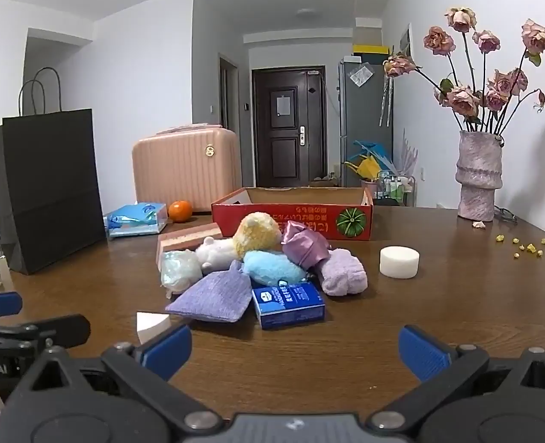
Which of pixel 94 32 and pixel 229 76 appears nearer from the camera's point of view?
pixel 94 32

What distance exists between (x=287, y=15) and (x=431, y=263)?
435.8cm

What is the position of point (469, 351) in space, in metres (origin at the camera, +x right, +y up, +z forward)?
(0.059, -0.038, 0.076)

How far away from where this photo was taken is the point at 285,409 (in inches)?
8.68

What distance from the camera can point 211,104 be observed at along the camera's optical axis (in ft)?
11.48

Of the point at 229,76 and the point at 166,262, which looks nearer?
the point at 166,262

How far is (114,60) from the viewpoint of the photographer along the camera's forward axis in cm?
295.8

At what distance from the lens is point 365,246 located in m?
0.58

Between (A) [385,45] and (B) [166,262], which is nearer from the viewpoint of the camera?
(B) [166,262]

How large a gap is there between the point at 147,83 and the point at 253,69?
2.34m

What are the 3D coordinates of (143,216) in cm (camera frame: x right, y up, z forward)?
(-30.9, 1.6, 72.4)

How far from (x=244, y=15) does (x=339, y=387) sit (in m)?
4.55

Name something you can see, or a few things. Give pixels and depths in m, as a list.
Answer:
- blue plush (274,268): 0.400 m
- white round sponge (399,262): 0.432 m
- black paper bag (49,187): 0.571 m
- yellow plush (257,234): 0.438 m
- red cardboard box (295,212): 0.625 m
- blue tissue pack (287,304): 0.338 m

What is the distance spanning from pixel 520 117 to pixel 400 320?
0.88 meters

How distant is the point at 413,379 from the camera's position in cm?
23.7

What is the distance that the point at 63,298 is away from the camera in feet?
1.38

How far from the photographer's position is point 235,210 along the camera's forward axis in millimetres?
652

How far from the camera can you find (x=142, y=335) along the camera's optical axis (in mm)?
306
